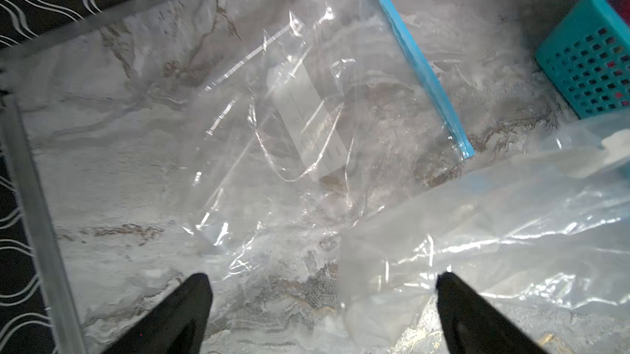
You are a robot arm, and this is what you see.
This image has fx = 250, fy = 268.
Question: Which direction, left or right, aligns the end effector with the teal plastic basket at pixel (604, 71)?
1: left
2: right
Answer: 2

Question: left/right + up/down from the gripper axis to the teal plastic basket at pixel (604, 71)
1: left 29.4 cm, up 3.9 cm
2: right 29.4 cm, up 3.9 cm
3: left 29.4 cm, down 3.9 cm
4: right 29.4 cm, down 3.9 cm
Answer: 2

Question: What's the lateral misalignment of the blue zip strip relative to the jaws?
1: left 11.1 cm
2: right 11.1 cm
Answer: 2

